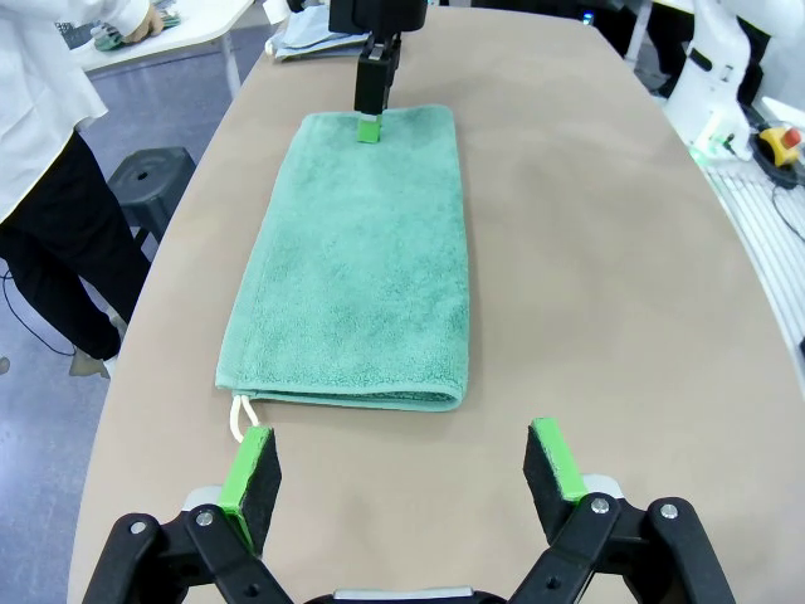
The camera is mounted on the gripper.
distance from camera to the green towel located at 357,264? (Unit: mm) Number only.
367

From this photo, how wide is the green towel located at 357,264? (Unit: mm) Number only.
182

